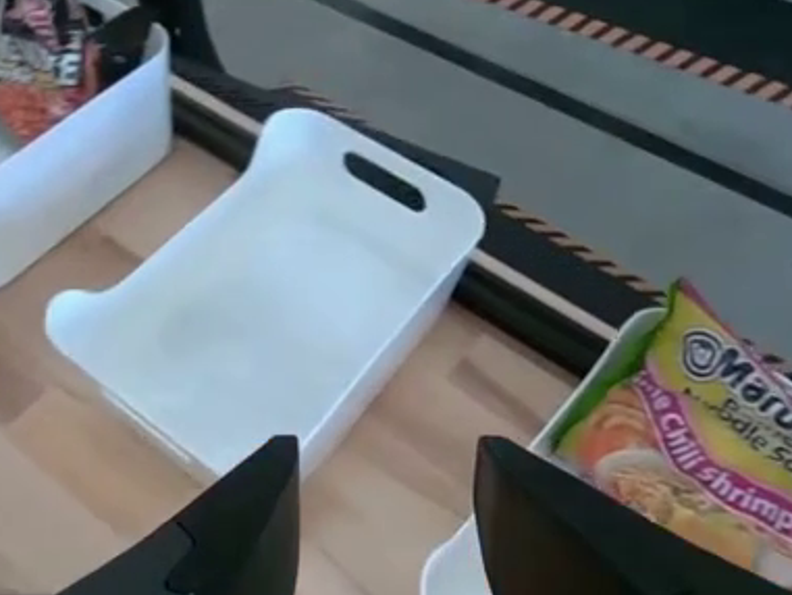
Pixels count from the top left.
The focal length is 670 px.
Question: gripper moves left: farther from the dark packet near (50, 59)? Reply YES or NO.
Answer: NO

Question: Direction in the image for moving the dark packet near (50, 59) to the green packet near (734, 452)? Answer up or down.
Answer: down

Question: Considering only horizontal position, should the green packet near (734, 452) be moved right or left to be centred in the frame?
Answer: left

